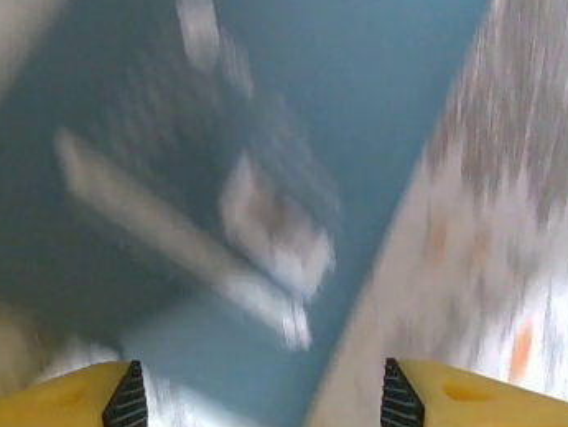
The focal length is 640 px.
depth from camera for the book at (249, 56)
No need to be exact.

I'd say 12 cm.

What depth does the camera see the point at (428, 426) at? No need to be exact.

Approximately 8 cm.

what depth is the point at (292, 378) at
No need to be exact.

Looks like 15 cm.

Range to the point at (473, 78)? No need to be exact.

It's roughly 19 cm from the lens.

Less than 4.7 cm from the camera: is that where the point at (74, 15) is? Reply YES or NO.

NO.

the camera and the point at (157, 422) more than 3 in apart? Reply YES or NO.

YES.

